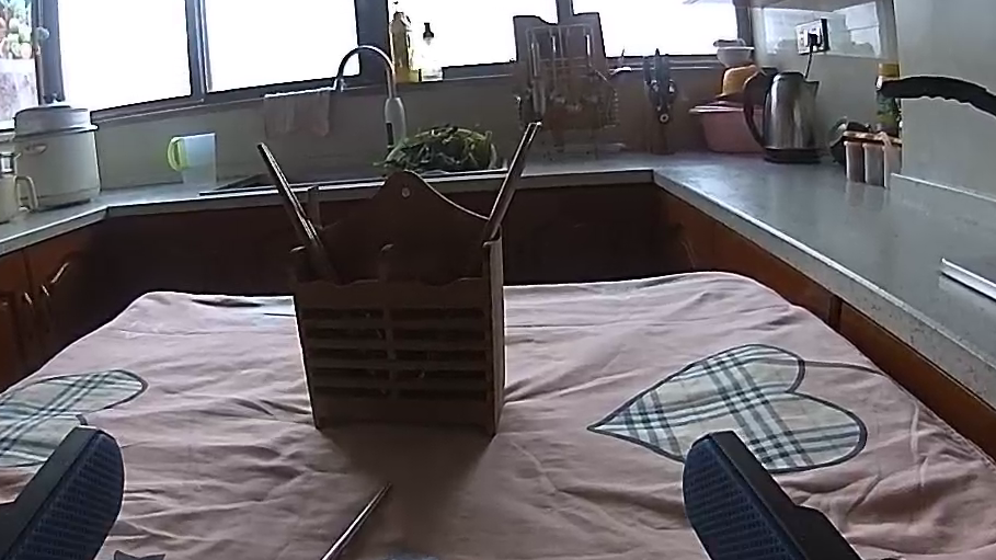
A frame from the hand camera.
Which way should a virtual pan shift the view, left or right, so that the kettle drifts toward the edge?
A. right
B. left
B
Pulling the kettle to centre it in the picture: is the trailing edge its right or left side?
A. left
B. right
B
